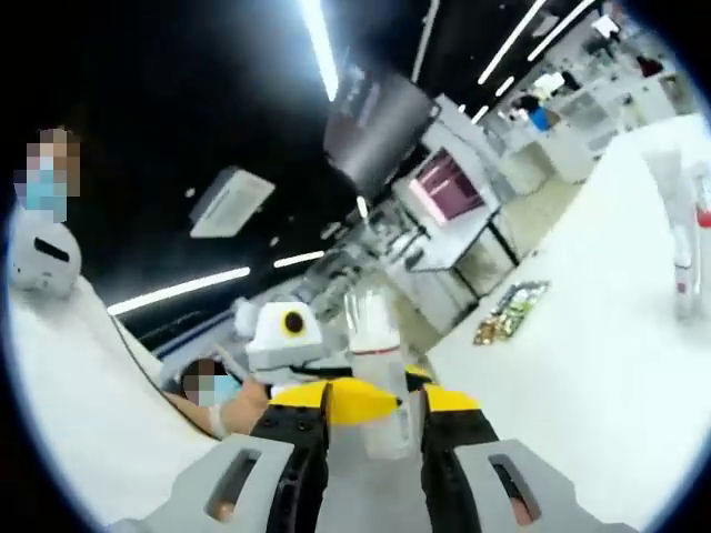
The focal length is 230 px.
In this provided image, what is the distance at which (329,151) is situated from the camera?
952 millimetres

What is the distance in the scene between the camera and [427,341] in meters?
2.003

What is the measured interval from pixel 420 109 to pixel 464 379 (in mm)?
600

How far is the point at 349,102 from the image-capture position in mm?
611

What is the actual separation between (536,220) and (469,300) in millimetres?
1332

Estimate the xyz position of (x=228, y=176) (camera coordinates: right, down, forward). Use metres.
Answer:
(-1.397, -1.005, 1.858)

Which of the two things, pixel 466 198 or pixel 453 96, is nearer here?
pixel 466 198

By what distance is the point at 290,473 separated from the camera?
43 millimetres

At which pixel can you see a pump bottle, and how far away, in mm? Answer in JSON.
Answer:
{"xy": [376, 366], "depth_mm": 133}

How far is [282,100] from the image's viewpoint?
169.7 centimetres

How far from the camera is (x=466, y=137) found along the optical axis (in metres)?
3.391

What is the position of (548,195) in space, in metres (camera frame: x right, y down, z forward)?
(2.230, -1.027, 2.198)

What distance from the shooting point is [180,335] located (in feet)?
12.385

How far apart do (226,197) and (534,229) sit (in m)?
3.198

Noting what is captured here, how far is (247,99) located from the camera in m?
1.406

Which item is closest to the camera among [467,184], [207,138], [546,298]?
[546,298]

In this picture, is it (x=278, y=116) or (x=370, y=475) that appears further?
(x=278, y=116)

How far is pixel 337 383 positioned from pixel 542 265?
515 mm
